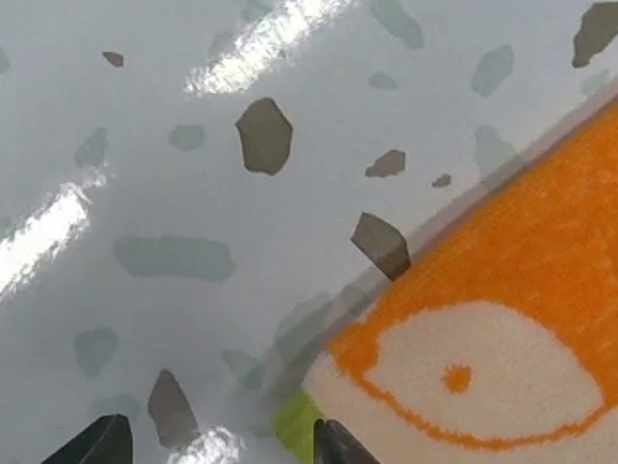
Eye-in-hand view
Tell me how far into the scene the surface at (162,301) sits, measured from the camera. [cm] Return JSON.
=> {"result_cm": 18.4}
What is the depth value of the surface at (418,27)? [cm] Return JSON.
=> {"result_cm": 18.6}
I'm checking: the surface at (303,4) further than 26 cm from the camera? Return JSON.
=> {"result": false}
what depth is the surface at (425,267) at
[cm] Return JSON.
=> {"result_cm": 19.1}
